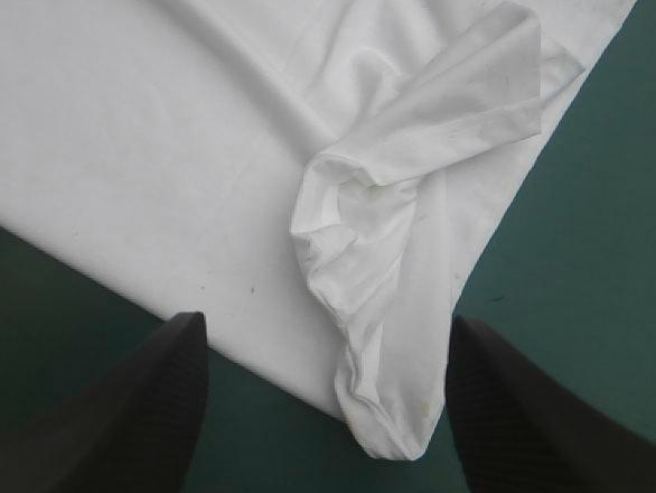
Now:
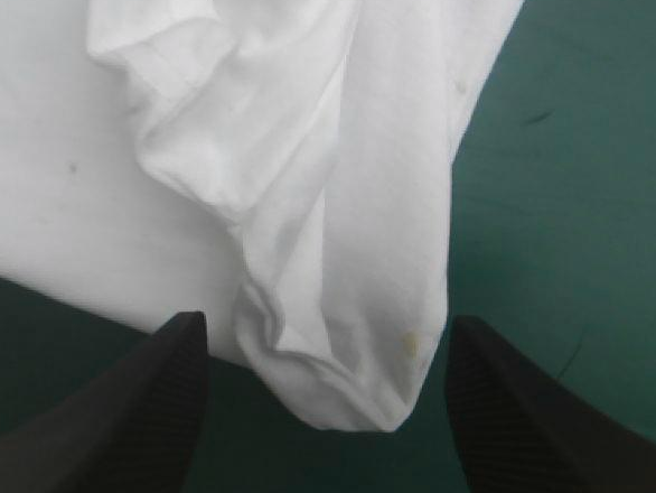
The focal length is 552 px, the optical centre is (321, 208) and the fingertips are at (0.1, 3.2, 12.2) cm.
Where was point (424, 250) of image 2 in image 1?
[436, 355]
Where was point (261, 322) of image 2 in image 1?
[350, 376]
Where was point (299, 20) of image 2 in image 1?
[382, 231]
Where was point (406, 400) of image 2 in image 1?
[421, 445]
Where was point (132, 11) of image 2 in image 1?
[308, 218]
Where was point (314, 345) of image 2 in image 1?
[374, 397]
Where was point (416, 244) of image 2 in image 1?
[432, 351]
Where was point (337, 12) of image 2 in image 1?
[399, 231]
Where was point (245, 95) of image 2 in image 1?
[353, 262]
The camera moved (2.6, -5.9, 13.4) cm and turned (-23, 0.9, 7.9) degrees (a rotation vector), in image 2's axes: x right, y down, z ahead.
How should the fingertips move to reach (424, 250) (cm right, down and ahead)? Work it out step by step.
In image 1: (436, 355)
Lens distortion: small
Corrected for the turn = (436, 355) rotated by (23, -0.9, -7.9) degrees = (428, 114)
Shift in y = 114 - 250 = -136 px
Pixels from centre = 114 - 208 = -94 px
Depth = (focal length * move down - pixels from centre * move ahead) / shift = (552 * (-5.9) - (-94) * 13.4) / (-136) = (-3256.8 - (-1259.6)) / (-136) = -1997.2 / (-136) = 14.7 cm
Right of the camera = (x - centre x) * depth / focal length = (424 - 321) * 14.7 / 552 = 2.7 cm
Down from the camera = (y - centre y) * depth / focal length = (250 - 208) * 14.7 / 552 = 1.1 cm
Offset = (right, down, depth) - fingertips = (2.7, 1.1, 14.7) - (0.1, 3.2, 12.2) = (2.6, -2.1, 2.5) cm
Between the fingers? no
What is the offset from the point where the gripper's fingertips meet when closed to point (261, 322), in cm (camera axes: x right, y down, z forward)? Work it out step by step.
In image 1: (350, 376)
Lens distortion: small
Corrected for the turn = (350, 376) rotated by (23, -0.9, -7.9) degrees = (347, 145)
Shift in y = 145 - 322 = -177 px
Pixels from centre = 145 - 208 = -63 px
Depth = (focal length * move down - pixels from centre * move ahead) / shift = (552 * (-5.9) - (-63) * 13.4) / (-177) = (-3256.8 - (-844.2)) / (-177) = -2412.6 / (-177) = 13.6 cm
Right of the camera = (x - centre x) * depth / focal length = (261 - 321) * 13.6 / 552 = -1.5 cm
Down from the camera = (y - centre y) * depth / focal length = (322 - 208) * 13.6 / 552 = 2.8 cm
Offset = (right, down, depth) - fingertips = (-1.5, 2.8, 13.6) - (0.1, 3.2, 12.2) = (-1.6, -0.4, 1.4) cm
Between the fingers? no
